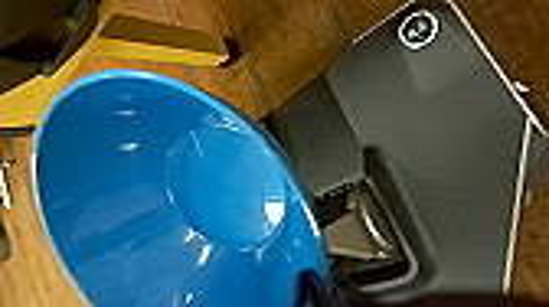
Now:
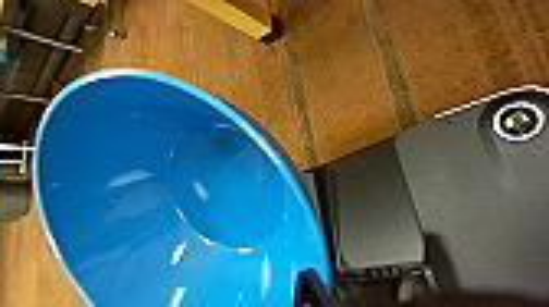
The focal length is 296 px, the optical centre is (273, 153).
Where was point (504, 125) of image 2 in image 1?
[408, 36]
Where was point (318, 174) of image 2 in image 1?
[269, 123]
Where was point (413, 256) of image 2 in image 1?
[356, 171]
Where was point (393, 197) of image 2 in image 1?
[335, 125]
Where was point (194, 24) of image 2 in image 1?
out of view
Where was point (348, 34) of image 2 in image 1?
out of view
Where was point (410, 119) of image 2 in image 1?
[343, 51]
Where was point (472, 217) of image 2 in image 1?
[397, 124]
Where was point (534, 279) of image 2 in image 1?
[450, 162]
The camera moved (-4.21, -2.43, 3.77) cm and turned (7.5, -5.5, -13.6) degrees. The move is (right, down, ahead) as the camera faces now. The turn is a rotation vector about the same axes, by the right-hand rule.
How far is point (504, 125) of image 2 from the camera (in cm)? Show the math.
Same point in image 1: (408, 36)
Lens distortion: small
Without the rotation = (408, 36) rotated by (-7.5, 5.5, 13.6) degrees = (458, 112)
Shift in x = 458 - 504 = -46 px
Pixels from centre = 458 - 273 = 185 px
Depth = (focal length * move right - pixels from centre * move ahead) / shift = (296 * (-4.21) - 185 * 3.77) / (-46) = (-1246.16 - 697.45) / (-46) = -1943.61 / (-46) = 42.3 cm
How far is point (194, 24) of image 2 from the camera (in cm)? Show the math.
Same point in image 1: out of view, so can't triangulate
Depth ≈ 159.4 cm
